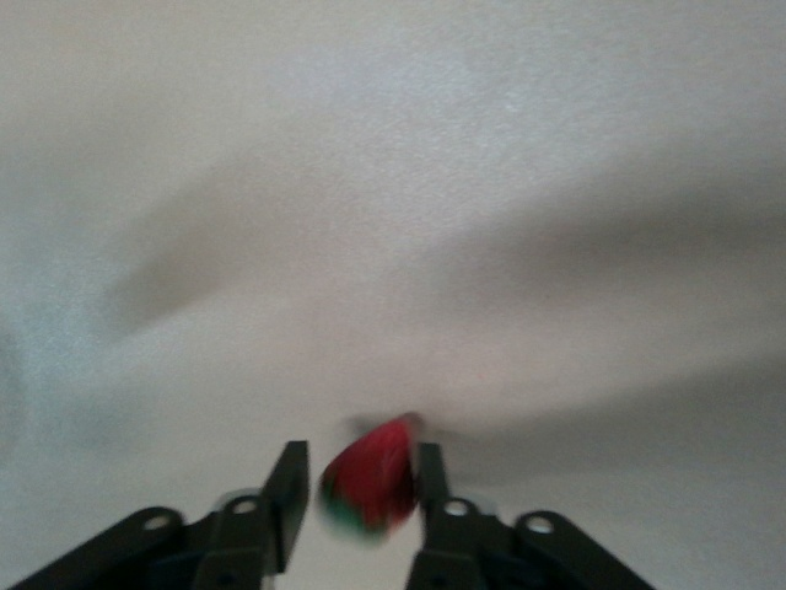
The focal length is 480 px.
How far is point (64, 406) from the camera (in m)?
0.235
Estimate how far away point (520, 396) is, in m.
0.152
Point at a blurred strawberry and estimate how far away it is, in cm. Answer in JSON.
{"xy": [375, 479], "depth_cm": 14.0}
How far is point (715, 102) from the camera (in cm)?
11.7
